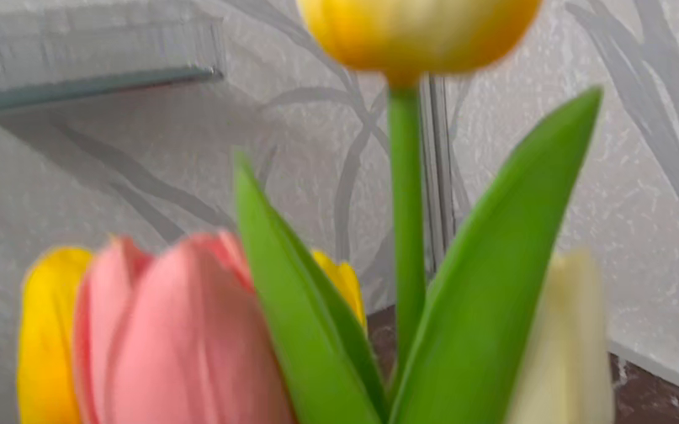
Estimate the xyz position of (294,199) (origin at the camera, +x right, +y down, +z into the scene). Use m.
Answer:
(-0.058, -0.012, 0.770)

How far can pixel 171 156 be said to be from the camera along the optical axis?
0.686 m

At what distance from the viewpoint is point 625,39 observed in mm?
547

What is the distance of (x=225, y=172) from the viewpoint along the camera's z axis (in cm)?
72.0

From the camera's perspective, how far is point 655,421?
491 mm

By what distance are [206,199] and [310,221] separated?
145 mm

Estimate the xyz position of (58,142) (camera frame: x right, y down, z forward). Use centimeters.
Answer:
(-29.8, -6.7, 63.0)

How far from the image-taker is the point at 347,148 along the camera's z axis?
792mm

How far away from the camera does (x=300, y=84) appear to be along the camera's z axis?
743mm

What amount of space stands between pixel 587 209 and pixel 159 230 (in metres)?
0.504

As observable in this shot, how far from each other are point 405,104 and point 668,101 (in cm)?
53.4

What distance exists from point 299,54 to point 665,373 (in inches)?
21.44

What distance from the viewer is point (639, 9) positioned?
527mm

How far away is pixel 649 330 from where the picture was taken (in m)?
0.595

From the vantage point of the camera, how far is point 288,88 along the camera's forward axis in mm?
736

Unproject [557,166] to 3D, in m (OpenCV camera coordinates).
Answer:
(0.030, -0.006, 0.078)
